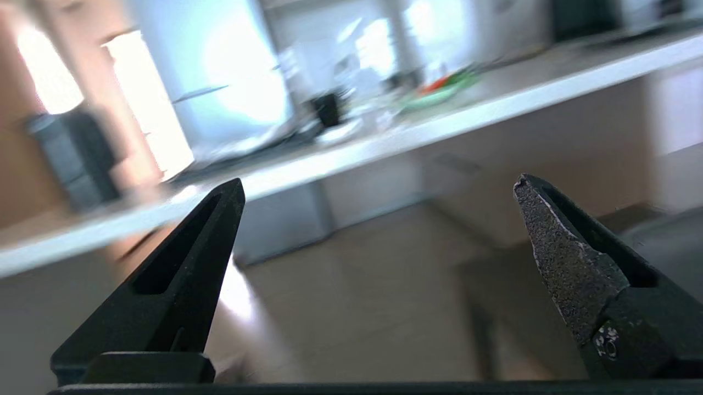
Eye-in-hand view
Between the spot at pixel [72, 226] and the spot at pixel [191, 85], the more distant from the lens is the spot at pixel [191, 85].
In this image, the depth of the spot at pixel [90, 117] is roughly 0.8 meters.
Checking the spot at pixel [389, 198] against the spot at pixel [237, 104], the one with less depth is the spot at pixel [237, 104].
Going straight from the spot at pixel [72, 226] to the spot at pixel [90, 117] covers 0.3 meters.
